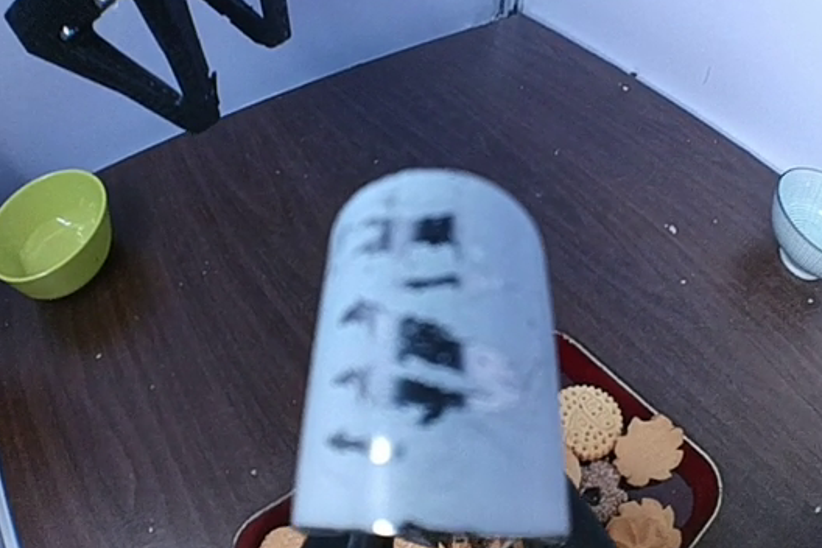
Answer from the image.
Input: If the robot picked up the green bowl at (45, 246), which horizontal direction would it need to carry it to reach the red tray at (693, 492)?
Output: right
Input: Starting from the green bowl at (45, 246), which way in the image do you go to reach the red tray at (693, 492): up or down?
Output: down
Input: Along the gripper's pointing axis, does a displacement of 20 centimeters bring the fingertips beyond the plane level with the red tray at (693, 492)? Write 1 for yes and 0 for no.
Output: 1
